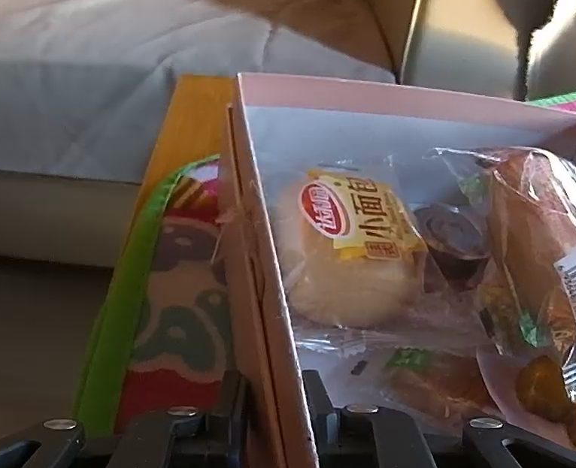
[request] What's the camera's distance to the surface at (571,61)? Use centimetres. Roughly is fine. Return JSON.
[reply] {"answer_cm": 64}
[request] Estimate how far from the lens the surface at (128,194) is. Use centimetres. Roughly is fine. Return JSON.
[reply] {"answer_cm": 74}
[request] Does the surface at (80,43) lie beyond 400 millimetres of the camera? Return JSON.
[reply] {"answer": true}
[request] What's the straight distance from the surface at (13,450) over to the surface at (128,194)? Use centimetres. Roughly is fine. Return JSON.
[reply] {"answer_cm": 69}
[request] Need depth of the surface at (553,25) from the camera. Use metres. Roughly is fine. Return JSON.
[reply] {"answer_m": 0.61}
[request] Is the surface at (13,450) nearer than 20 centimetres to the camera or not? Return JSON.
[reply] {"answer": true}
